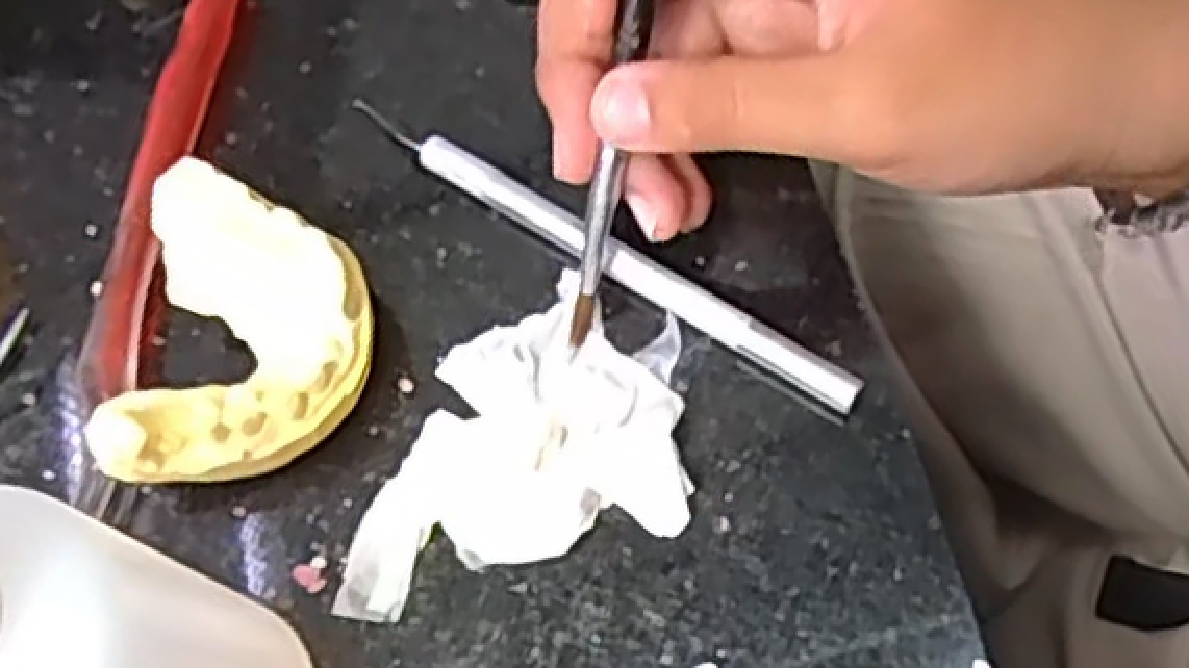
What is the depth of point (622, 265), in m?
0.272
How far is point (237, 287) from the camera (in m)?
0.251
